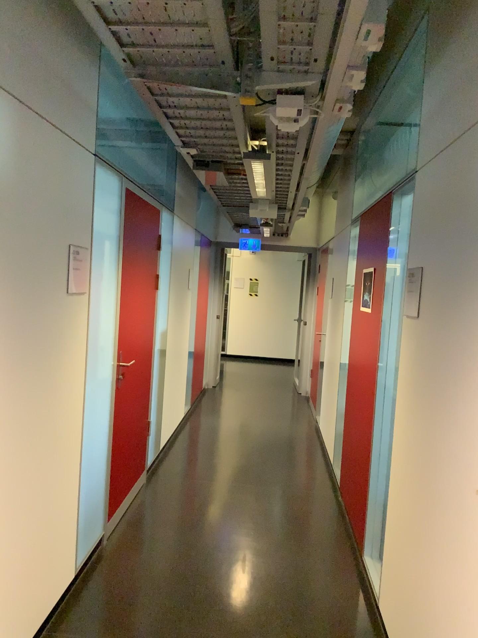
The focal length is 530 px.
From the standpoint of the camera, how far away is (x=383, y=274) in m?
3.21

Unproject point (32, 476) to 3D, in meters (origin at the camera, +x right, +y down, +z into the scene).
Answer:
(-0.80, 0.64, 2.06)

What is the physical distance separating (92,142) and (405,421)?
6.24 ft

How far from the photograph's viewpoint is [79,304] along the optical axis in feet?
7.93

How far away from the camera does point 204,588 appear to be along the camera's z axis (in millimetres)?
2744

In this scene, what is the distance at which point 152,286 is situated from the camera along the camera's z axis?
3572mm

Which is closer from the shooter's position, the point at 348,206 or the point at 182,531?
the point at 182,531

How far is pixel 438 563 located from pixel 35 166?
1.92 m

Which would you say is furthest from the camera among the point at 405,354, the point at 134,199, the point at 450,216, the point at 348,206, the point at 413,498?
the point at 348,206

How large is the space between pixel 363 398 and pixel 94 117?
227 cm

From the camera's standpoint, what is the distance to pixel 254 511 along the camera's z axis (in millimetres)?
3682

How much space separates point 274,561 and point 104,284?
1.84 meters

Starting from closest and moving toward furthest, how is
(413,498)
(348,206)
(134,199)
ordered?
1. (413,498)
2. (134,199)
3. (348,206)

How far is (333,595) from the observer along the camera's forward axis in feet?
9.02

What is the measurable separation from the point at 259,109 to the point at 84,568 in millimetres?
2428

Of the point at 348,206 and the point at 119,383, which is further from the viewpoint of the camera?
the point at 348,206

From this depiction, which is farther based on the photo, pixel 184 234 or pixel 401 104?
pixel 184 234

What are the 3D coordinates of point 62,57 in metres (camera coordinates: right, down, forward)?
(-0.68, -0.99, 2.06)

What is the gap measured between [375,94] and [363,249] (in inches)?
50.9

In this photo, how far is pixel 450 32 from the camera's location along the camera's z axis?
191 cm

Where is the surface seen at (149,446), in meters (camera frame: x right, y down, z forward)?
(-0.74, 1.12, 4.44)

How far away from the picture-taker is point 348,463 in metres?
3.46

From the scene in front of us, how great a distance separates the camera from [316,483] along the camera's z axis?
427 centimetres
